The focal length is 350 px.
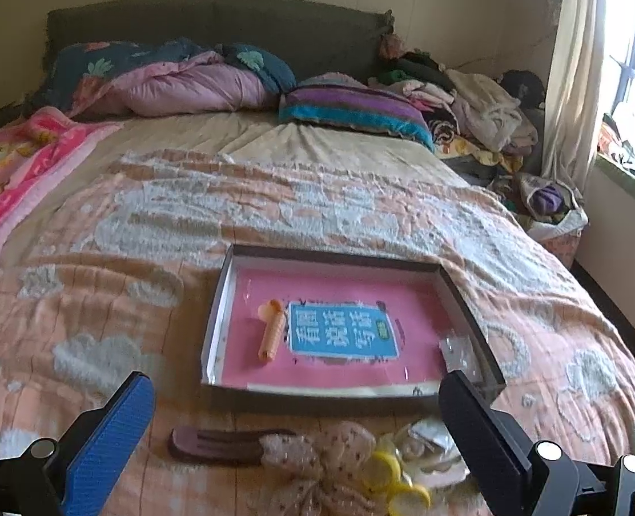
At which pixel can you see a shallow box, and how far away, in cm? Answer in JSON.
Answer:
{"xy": [215, 328], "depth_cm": 34.2}

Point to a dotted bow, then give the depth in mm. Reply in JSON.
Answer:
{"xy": [312, 479], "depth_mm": 231}

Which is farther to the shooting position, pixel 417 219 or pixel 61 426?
pixel 417 219

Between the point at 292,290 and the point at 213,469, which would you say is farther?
the point at 292,290

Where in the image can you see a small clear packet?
[458,351]

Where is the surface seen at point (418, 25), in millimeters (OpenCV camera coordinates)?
(693, -1544, 1895)

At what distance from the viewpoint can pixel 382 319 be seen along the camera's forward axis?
0.417 meters

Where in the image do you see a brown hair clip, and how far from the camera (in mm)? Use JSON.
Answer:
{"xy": [215, 445], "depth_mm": 249}

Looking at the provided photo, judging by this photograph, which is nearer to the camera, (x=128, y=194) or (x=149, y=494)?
(x=149, y=494)

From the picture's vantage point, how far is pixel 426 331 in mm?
416

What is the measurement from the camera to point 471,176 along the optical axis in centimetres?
174.6

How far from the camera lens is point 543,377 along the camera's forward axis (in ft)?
1.224

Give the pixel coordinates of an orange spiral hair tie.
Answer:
(270, 336)

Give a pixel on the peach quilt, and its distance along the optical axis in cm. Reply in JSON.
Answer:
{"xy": [124, 271], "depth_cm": 40.4}

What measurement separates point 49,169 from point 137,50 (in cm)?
74.7

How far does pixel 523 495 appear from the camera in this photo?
55 millimetres

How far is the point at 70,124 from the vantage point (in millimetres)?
940

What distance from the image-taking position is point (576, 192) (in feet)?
4.869

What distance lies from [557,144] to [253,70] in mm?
1619

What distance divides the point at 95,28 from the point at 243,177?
184.1 cm

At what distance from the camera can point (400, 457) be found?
254mm

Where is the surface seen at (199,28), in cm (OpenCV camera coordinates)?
(-65.2, -134.2, 163.4)

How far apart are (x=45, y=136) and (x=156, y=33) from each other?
3.940 ft
